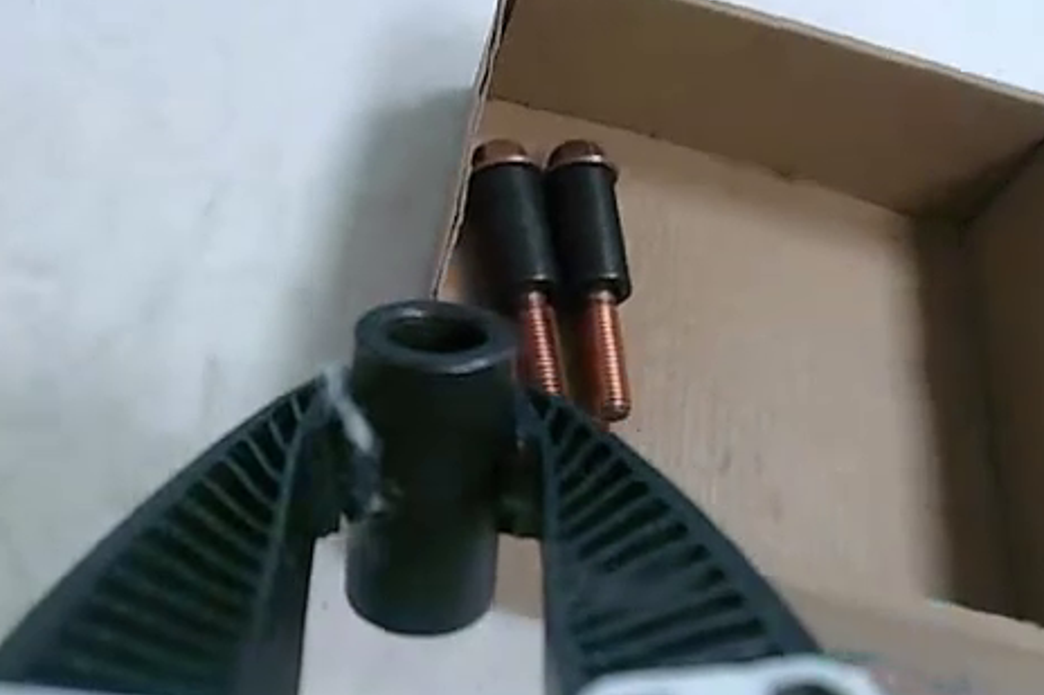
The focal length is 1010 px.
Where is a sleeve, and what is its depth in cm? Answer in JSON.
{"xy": [424, 468], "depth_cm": 11.9}
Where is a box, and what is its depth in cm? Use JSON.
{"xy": [797, 106], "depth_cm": 29.4}
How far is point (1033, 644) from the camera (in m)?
0.190
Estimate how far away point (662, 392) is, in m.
0.263
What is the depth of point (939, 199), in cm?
31.2
